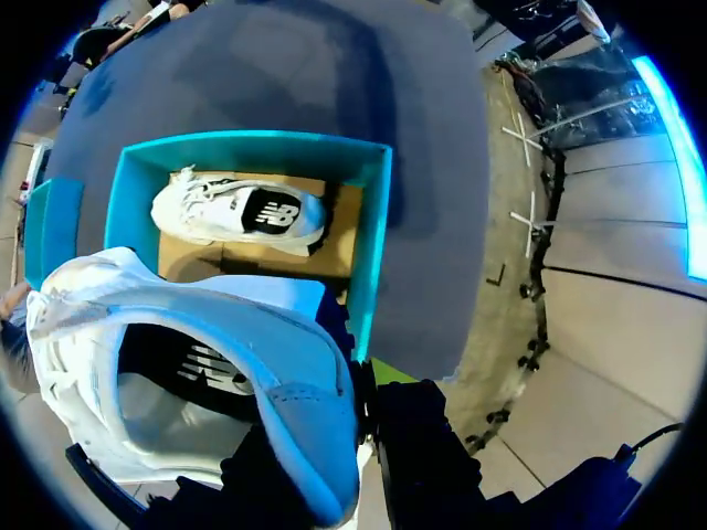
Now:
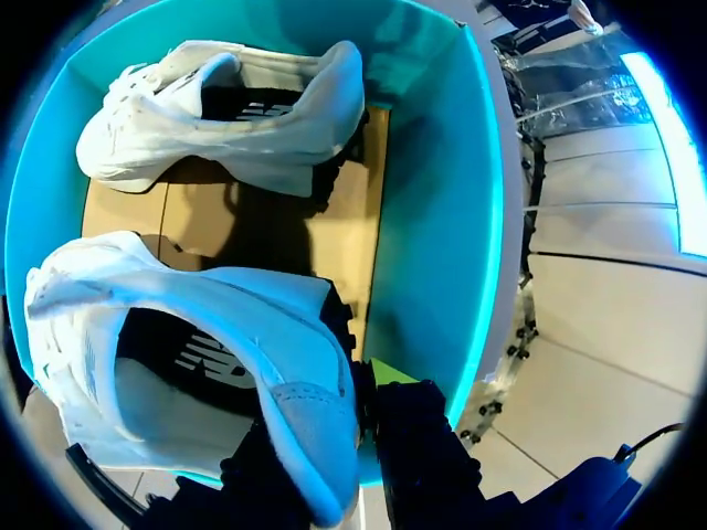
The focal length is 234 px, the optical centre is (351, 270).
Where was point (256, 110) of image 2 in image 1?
[272, 208]
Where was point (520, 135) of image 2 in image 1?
[541, 147]
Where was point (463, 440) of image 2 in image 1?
[467, 443]
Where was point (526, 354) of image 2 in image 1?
[536, 366]
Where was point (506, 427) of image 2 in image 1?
[510, 437]
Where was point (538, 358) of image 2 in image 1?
[547, 370]
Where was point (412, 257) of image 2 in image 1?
[355, 298]
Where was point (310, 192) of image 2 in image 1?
[308, 254]
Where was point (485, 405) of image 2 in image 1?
[493, 413]
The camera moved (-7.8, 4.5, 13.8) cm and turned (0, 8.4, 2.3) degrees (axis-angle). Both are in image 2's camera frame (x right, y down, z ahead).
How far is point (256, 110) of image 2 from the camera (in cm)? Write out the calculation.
Same point in image 1: (272, 208)
Lens distortion: too large to triangulate
Depth by eye: about 13.9 cm
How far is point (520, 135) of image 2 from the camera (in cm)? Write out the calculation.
Same point in image 1: (541, 147)
Lens distortion: too large to triangulate
Depth by eye: about 123.4 cm
